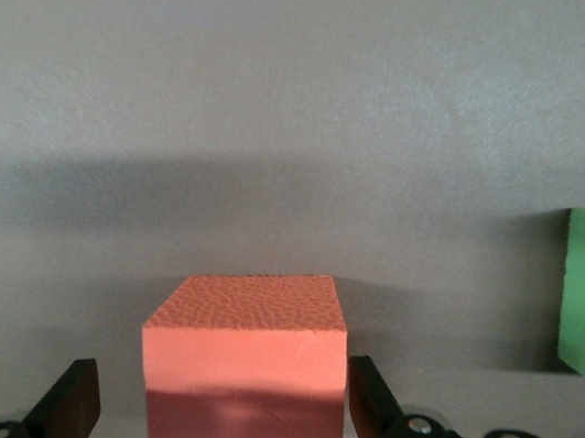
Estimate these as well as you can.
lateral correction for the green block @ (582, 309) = Right.
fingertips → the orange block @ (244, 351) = 5.5 centimeters.
